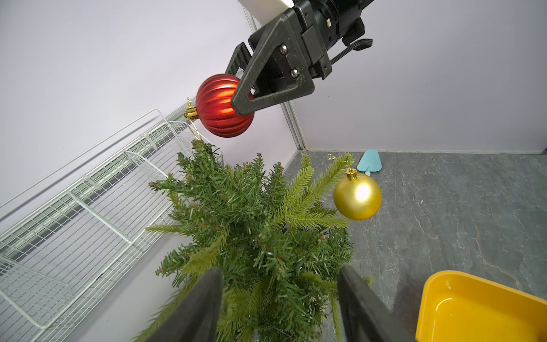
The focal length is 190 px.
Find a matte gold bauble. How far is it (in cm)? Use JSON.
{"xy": [357, 194], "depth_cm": 23.5}
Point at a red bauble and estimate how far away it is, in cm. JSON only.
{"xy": [225, 124], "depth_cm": 17.4}
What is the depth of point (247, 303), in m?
0.248
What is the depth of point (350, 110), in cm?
67.0
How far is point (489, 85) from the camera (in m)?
0.452
